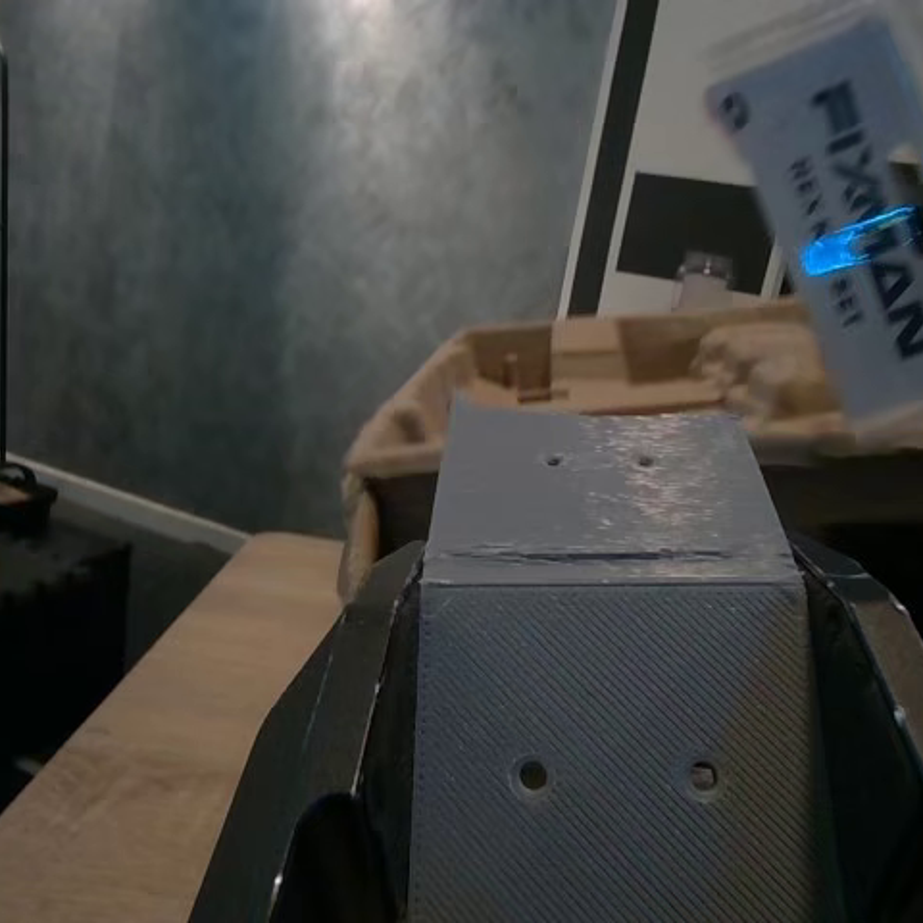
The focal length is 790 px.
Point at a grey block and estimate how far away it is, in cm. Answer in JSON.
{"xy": [614, 629], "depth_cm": 8.7}
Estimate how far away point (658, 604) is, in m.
0.09
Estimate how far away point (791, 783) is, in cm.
8.1
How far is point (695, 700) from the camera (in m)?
0.09
